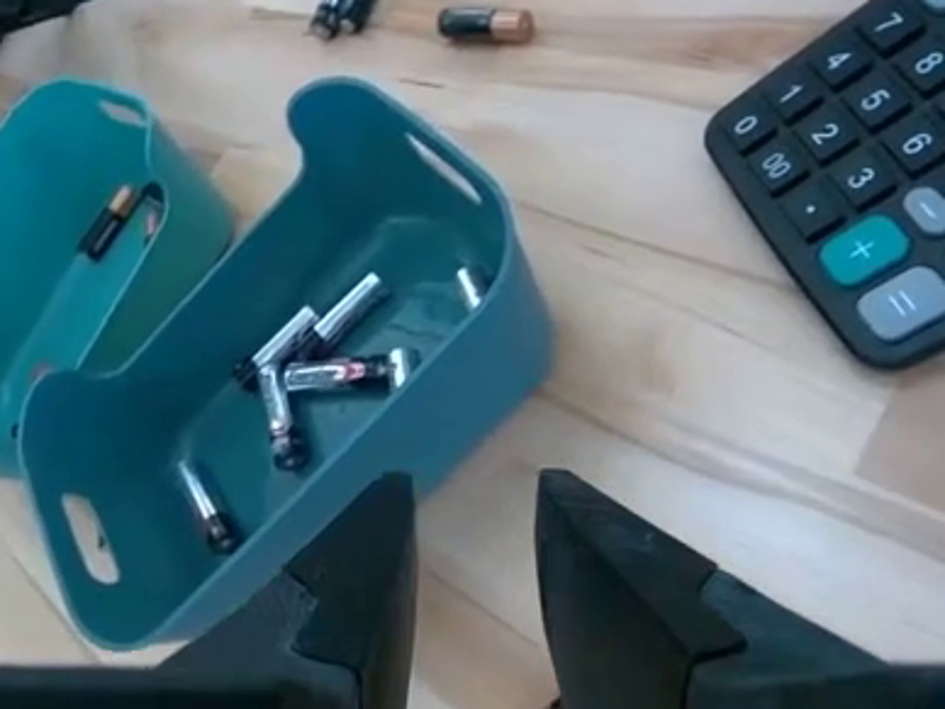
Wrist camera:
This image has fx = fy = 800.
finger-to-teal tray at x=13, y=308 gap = 43.3 cm.
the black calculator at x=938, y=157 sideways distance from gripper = 15.4 cm right.
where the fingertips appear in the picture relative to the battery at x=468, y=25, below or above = Below.
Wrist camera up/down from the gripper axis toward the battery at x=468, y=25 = Up.
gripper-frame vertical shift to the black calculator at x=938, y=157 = 3.5 cm up.
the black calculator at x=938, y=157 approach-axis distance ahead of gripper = 14.9 cm.
